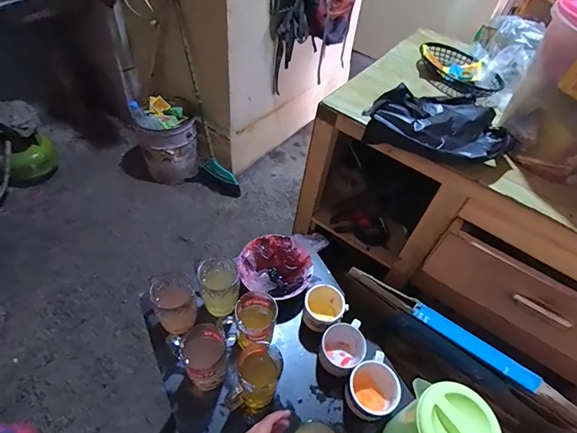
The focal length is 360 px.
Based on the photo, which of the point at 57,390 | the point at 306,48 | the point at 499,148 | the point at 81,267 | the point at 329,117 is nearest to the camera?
the point at 499,148

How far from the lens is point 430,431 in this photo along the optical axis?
0.469 m

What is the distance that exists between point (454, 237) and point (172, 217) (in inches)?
66.05

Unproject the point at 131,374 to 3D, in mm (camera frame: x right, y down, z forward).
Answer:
(-582, 585, 1366)

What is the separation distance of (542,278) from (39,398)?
1599 millimetres

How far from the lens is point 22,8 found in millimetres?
1751

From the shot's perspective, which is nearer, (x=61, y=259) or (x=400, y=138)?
(x=400, y=138)

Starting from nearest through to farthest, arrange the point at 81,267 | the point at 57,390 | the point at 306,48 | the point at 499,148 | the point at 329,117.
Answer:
the point at 499,148 → the point at 329,117 → the point at 57,390 → the point at 81,267 → the point at 306,48

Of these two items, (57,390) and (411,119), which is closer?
(411,119)

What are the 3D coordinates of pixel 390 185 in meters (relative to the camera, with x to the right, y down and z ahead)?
(0.280, -0.086, 0.996)

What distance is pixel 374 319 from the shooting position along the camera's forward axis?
1031 millimetres

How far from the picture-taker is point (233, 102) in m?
1.811

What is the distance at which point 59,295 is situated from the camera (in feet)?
5.058

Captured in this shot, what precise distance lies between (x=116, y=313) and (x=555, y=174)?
5.164 feet

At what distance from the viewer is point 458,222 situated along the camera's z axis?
709 mm

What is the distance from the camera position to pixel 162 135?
1.809m

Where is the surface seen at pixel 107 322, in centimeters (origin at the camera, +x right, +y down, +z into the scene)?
(-74.6, 43.8, 151.8)

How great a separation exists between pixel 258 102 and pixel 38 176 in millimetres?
1285

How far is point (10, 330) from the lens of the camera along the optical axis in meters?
1.442

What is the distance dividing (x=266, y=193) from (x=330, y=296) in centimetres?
140.0

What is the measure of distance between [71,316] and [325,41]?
1.733 m

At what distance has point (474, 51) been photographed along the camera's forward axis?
0.882 metres

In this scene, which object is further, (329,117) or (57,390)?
(57,390)
